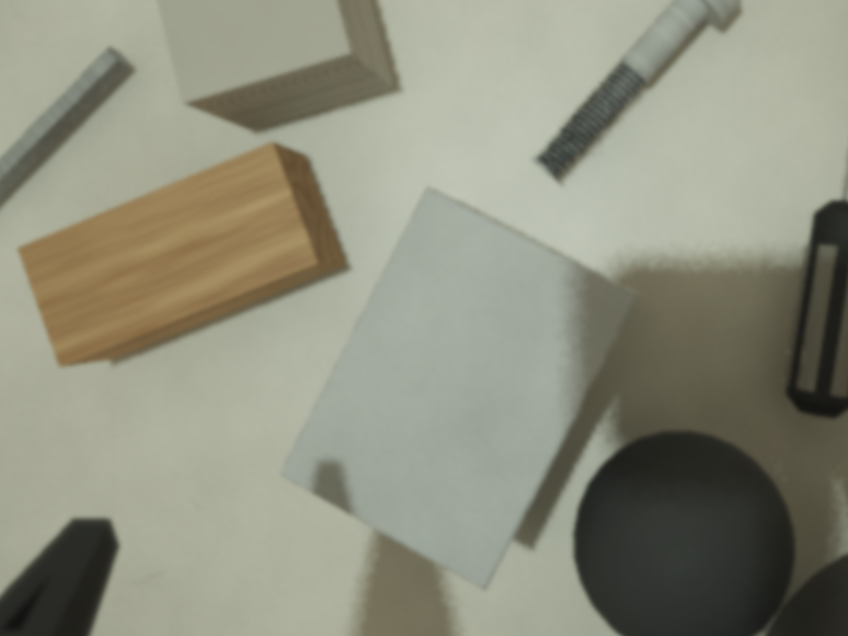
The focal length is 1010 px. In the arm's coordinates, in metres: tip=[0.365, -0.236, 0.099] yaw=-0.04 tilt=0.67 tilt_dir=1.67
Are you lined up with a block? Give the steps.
Block: at (459, 387)
Going straight down, the gripper lands at: (556, 444)
Offset right in the picture ≈ -0.017 m
Offset up in the picture ≈ 0.009 m
Picture right, in the arm's axes = (cos(yaw), sin(yaw)) = (cos(-0.04), sin(-0.04)) = (0.999, -0.040)
Picture up, in the arm's axes = (-sin(yaw), cos(yaw)) = (0.040, 0.999)
Move = offset right × picture right + offset up × picture up = -0.017 × (0.999, -0.040) + 0.009 × (0.040, 0.999) = (-0.017, 0.010) m
Target = tip + move = (0.365, -0.236) + (-0.017, 0.010) = (0.348, -0.226) m
Length of the move = √((-0.017)² + 0.010²) = 0.01972 m
Lined up (within 0.02 m)? 0.01972 < 0.02, so yes
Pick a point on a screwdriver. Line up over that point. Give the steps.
Screwdriver: at (844, 246)
Going straight down, the gripper lands at: (556, 444)
Offset right in the picture ≈ 0.055 m
Offset up in the picture ≈ 0.036 m
Picture right, in the arm's axes = (cos(yaw), sin(yaw)) = (cos(-0.04), sin(-0.04)) = (0.999, -0.040)
Picture up, in the arm's axes = (-sin(yaw), cos(yaw)) = (0.040, 0.999)
Move = offset right × picture right + offset up × picture up = 0.055 × (0.999, -0.040) + 0.036 × (0.040, 0.999) = (0.056, 0.034) m
Target = tip + move = (0.365, -0.236) + (0.056, 0.034) = (0.421, -0.202) m
Length of the move = √(0.056² + 0.034²) = 0.066 m
Lined up before moving (within 0.02 m)? 0.066 ≥ 0.02, so no
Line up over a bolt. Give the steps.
Bolt: at (647, 58)
Going straight down, the gripper lands at: (556, 444)
Offset right in the picture ≈ 0.015 m
Offset up in the picture ≈ 0.075 m
Picture right, in the arm's axes = (cos(yaw), sin(yaw)) = (cos(-0.04), sin(-0.04)) = (0.999, -0.040)
Picture up, in the arm's axes = (-sin(yaw), cos(yaw)) = (0.040, 0.999)
Move = offset right × picture right + offset up × picture up = 0.015 × (0.999, -0.040) + 0.075 × (0.040, 0.999) = (0.018, 0.074) m
Target = tip + move = (0.365, -0.236) + (0.018, 0.074) = (0.383, -0.162) m
Length of the move = √(0.018² + 0.074²) = 0.076 m
Lined up before moving (within 0.02 m)? 0.076 ≥ 0.02, so no
